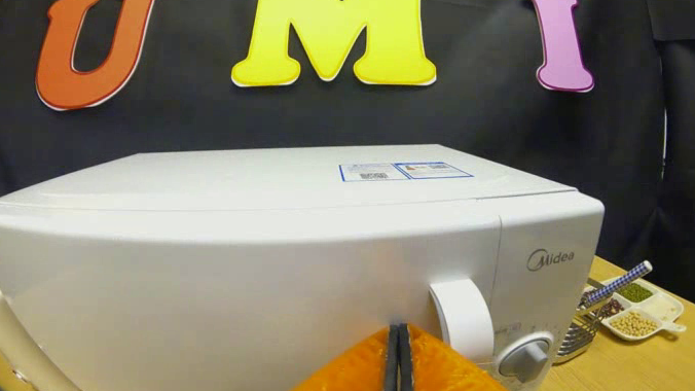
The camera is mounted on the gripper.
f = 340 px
Please determine whether the round white handle at (462, 318) is closer to the camera than the dial at (525, 357). Answer yes or no.
Answer:
Yes.
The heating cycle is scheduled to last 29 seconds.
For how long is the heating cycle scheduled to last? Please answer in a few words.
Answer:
29 seconds
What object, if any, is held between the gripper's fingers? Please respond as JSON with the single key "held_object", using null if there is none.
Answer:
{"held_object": null}
Which is closer to the camera if you compare the surface at (399, 174) and the surface at (531, 331)?
Answer:
The surface at (531, 331).
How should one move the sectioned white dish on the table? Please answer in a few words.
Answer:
Keep it level to avoid spills.
Find the real distance, not the image one, between the dial at (525, 357) and the white microwave at (265, 277). No need to be exact.
Answer:
15 cm.
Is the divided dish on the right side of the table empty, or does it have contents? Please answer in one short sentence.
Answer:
The divided dish has contents in its compartments.
Depth of the white microwave at (265, 277) from the viewer? No need to be exact.
Answer:
12 cm.
